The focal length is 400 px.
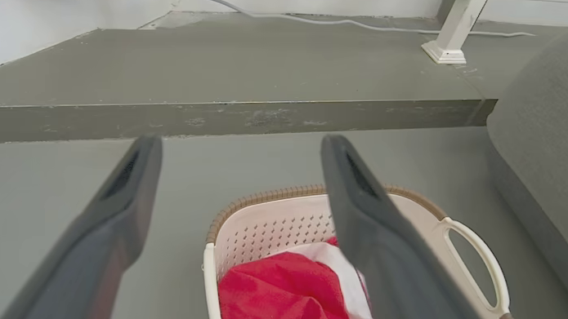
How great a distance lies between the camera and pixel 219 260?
1.508ft

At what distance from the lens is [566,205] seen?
0.551m

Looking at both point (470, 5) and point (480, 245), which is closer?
point (480, 245)

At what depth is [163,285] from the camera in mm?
507

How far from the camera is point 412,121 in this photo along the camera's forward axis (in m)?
0.806

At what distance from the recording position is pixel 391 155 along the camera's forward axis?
29.85 inches

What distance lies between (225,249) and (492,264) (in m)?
0.278

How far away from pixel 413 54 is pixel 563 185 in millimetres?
433

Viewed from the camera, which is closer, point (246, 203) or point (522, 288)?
point (246, 203)

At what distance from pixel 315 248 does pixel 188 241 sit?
17.6 cm

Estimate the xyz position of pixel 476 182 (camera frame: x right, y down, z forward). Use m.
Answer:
(0.334, 0.038, 0.752)

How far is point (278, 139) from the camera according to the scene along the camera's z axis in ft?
2.386

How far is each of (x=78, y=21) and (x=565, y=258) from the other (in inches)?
34.14

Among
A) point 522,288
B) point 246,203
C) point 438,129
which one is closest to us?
point 246,203

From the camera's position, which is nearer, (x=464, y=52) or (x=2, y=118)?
(x=2, y=118)

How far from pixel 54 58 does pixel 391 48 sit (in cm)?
68.9

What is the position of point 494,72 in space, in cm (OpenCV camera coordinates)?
(44.7, -18.9, 90.0)

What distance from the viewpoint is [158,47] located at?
74.5cm

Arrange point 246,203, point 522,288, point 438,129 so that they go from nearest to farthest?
1. point 246,203
2. point 522,288
3. point 438,129

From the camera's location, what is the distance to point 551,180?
0.572 meters

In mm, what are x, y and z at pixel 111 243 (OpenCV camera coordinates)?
(-33, 16, 74)

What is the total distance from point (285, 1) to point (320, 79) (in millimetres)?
290

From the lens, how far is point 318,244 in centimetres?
52.5
